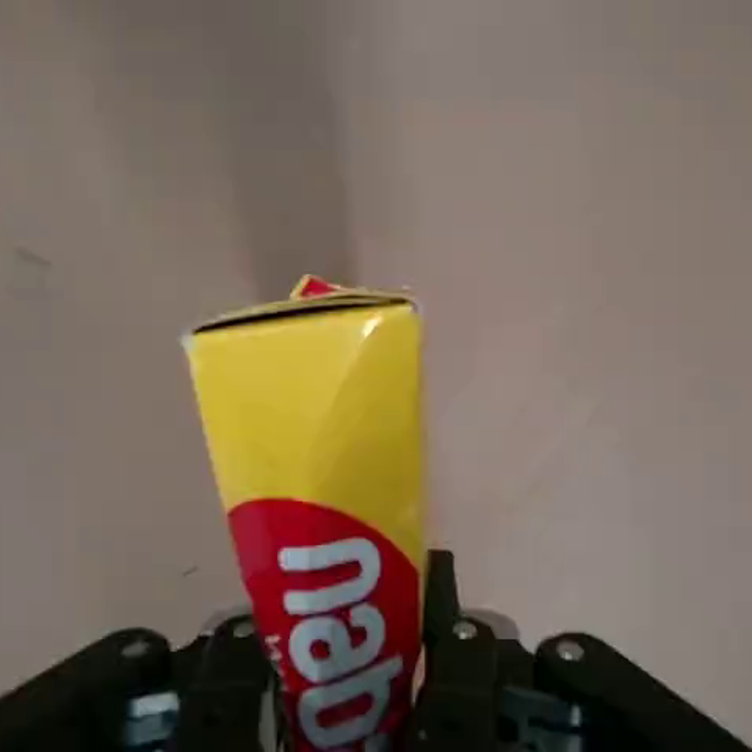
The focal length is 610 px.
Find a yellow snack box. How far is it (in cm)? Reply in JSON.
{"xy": [306, 379], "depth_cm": 8.9}
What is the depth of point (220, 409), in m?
0.091
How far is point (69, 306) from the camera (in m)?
0.331
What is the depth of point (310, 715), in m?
0.104
